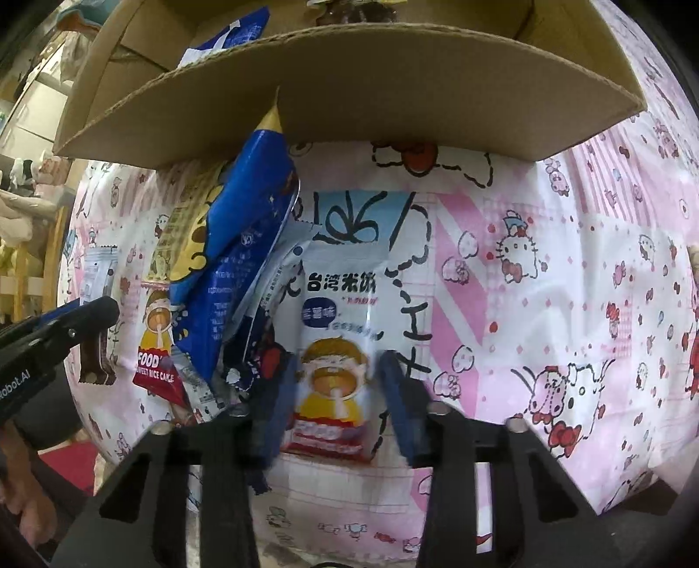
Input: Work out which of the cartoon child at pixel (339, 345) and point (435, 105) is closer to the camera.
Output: point (435, 105)
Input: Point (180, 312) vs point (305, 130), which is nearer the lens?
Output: point (180, 312)
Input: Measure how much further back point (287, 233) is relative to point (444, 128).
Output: 29mm
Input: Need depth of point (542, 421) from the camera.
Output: 96mm
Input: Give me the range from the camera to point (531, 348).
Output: 105mm
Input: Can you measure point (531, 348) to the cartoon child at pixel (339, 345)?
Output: 94mm
